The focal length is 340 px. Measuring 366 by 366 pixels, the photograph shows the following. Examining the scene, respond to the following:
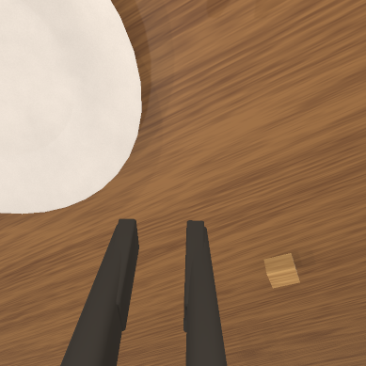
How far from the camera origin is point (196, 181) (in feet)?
0.926

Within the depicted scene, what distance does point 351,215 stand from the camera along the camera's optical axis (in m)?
0.304

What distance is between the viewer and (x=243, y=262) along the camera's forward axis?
35.0 cm

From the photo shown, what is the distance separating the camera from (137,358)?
0.494 m

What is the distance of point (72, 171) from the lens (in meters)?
0.262

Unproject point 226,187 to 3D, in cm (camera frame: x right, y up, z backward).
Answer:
(3.6, -0.4, -28.6)

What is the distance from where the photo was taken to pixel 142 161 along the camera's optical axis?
10.65 inches

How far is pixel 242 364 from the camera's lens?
502 mm

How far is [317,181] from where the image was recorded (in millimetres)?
280

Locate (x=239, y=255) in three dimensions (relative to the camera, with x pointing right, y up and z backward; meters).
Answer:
(0.057, -0.072, -0.343)

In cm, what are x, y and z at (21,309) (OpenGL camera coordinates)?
(-19.0, -14.9, -41.3)

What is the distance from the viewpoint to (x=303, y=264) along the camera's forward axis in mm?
351
